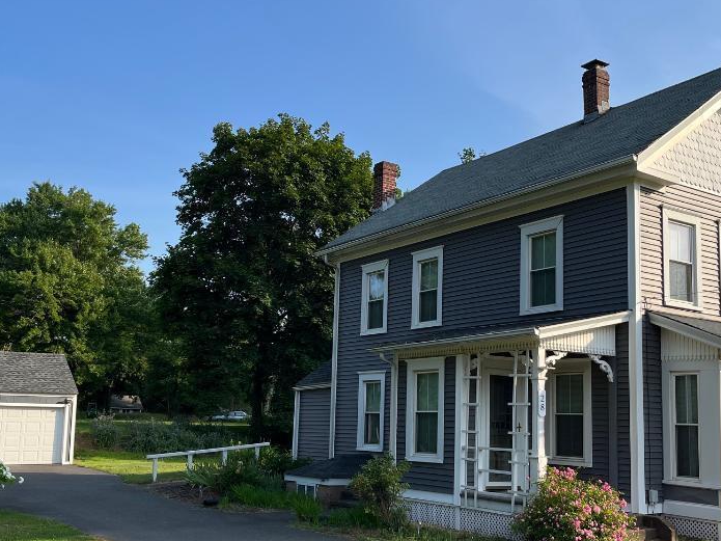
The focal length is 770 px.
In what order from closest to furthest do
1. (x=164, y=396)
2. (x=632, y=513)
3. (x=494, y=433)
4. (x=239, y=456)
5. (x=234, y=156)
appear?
1. (x=632, y=513)
2. (x=494, y=433)
3. (x=239, y=456)
4. (x=234, y=156)
5. (x=164, y=396)

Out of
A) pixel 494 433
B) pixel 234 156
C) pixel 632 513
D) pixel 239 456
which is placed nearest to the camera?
pixel 632 513

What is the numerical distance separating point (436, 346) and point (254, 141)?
2106 cm

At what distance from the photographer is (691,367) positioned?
12.5m

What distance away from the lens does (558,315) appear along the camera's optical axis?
45.9 feet

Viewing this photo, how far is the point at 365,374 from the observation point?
18.6 meters

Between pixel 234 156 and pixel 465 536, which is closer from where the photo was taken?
pixel 465 536

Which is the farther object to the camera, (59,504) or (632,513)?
(59,504)

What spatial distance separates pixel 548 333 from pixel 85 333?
133 feet

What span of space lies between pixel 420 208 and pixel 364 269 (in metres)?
2.15

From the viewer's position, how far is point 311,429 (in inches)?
832

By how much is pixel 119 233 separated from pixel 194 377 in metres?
29.4

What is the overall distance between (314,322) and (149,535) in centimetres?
1937

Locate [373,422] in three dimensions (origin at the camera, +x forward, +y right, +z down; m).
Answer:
(18.21, 0.32, 3.63)

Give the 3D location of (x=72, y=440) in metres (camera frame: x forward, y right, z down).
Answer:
(28.84, -10.76, 6.38)

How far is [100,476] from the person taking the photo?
78.4 feet

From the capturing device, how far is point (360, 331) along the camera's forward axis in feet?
63.1

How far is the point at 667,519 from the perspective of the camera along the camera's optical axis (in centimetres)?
1245

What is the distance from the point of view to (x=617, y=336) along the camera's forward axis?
42.1 feet

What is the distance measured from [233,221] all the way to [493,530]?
22.6m

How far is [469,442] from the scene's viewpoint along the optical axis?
14.5 meters

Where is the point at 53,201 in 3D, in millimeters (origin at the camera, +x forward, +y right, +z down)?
(55854, -21624, -4740)

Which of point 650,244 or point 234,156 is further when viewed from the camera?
point 234,156
